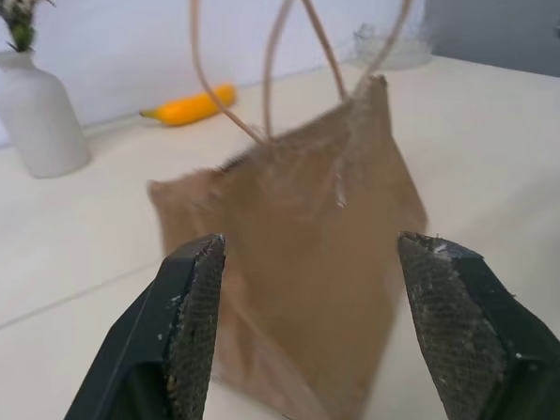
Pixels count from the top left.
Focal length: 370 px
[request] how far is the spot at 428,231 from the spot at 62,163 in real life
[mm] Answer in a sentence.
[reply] The straight-line distance between the spot at 62,163 and the spot at 428,231 is 431 mm.
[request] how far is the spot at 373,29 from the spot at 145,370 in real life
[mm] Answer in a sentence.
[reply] The straight-line distance between the spot at 145,370 and the spot at 373,29 is 847 mm.
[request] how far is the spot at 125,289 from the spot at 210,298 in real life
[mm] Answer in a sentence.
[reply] The straight-line distance between the spot at 210,298 and the spot at 125,289 is 232 mm.
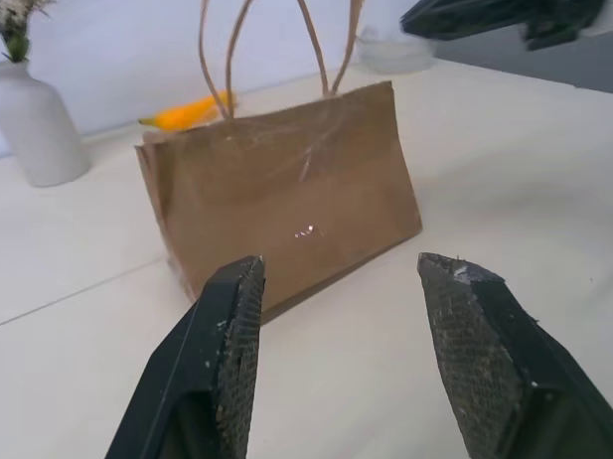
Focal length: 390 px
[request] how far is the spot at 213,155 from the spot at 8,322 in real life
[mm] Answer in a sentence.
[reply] The straight-line distance between the spot at 8,322 and the spot at 213,155 is 219 mm.
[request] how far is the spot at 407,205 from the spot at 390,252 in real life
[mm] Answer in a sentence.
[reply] The straight-line distance between the spot at 390,252 and the spot at 407,205 is 43 mm.
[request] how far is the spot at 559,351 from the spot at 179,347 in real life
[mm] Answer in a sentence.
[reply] The straight-line distance between the spot at 179,347 and the spot at 559,351 is 63 mm.
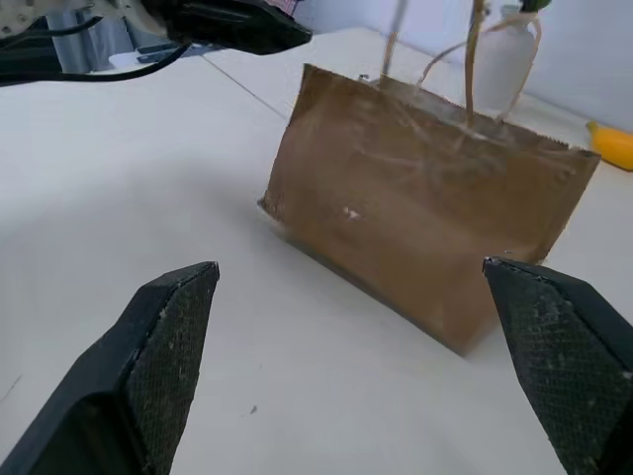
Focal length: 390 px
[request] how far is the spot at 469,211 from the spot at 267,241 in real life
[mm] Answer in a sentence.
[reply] The straight-line distance between the spot at 267,241 and the spot at 469,211 is 175 mm.
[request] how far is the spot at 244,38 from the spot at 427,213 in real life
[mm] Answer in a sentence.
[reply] The straight-line distance between the spot at 427,213 and the spot at 244,38 is 152 mm.
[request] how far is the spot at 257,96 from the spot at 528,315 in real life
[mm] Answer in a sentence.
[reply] The straight-line distance between the spot at 528,315 and the spot at 257,96 is 548 mm.
